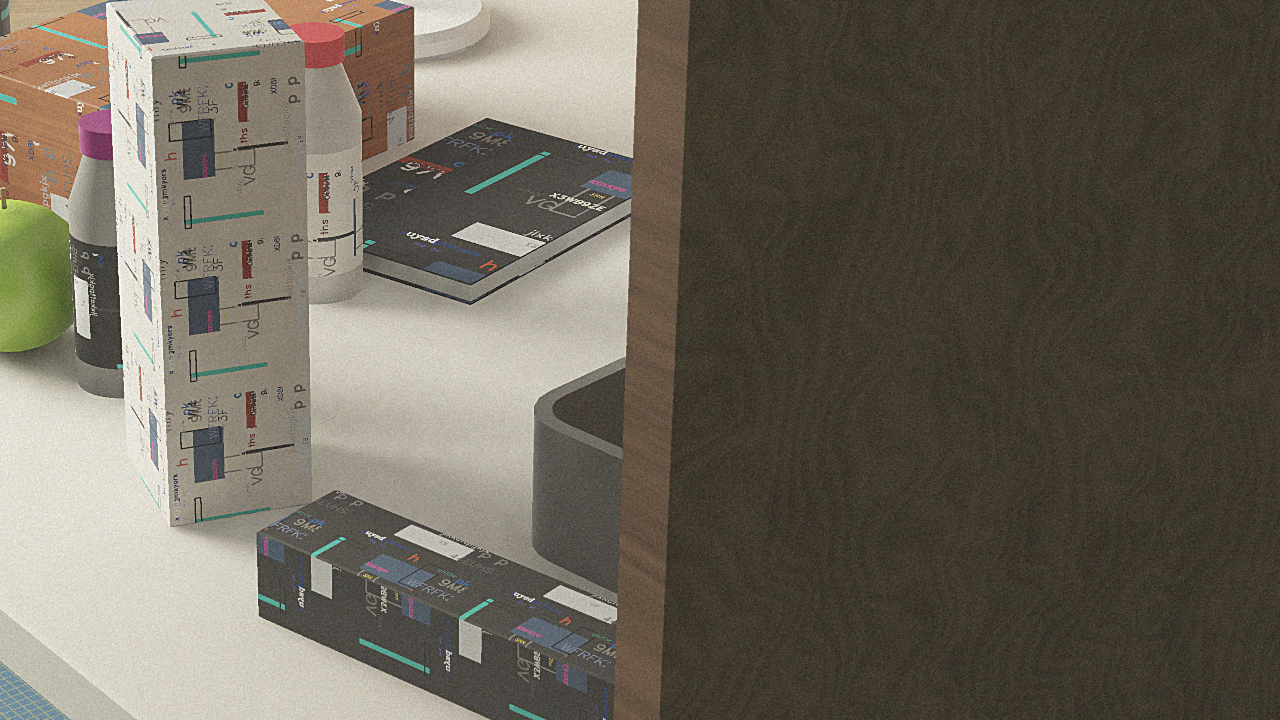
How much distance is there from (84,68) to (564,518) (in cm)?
45.4

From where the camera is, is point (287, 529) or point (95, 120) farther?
point (95, 120)

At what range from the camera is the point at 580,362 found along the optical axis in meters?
1.419

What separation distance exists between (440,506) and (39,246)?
24.3 cm

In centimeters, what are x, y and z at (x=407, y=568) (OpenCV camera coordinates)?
(-9.1, 8.1, 115.5)

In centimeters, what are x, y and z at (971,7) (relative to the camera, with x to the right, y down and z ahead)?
(9.2, -9.8, 82.4)

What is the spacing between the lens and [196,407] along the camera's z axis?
1240mm

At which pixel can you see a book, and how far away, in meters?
(488, 208), 1.557 meters

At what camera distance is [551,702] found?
3.634ft

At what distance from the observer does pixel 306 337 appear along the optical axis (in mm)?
1248

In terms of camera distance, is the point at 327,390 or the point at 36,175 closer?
the point at 327,390

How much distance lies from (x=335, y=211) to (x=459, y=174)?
0.159 m

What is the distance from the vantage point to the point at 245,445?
125.7 centimetres

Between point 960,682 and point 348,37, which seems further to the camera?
point 348,37

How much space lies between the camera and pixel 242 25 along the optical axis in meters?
1.205

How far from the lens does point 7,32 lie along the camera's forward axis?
165.7cm

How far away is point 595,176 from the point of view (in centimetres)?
160.2

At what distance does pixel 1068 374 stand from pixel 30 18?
219.7 centimetres
